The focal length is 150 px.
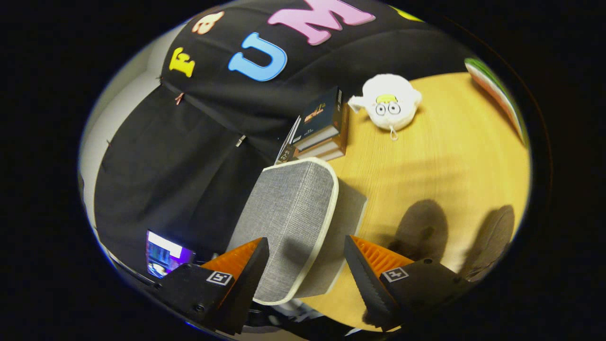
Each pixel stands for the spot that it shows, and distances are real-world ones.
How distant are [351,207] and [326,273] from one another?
15.1 cm

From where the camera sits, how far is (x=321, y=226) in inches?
7.53

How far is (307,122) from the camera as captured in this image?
1.572 feet

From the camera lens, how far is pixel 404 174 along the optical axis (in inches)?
10.88

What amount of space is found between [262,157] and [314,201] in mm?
1061

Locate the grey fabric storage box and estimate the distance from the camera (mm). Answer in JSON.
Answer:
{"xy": [289, 222], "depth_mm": 191}

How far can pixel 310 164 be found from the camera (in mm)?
221

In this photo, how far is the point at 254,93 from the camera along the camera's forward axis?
74.1 centimetres

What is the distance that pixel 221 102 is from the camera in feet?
2.712

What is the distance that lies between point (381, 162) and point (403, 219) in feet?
0.546

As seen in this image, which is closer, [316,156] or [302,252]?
[302,252]

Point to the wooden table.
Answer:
[455,156]

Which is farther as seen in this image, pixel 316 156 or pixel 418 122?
pixel 316 156

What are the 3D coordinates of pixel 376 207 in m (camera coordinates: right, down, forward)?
(0.143, 0.073, 0.290)

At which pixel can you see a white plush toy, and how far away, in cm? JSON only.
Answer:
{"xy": [390, 106], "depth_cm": 28.7}

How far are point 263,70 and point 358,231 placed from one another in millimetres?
865

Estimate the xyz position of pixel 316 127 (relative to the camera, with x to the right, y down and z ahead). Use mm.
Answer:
(28, -156, 407)

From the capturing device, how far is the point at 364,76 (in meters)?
0.504

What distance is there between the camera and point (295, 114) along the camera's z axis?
0.840 m

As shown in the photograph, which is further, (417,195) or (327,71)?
(327,71)
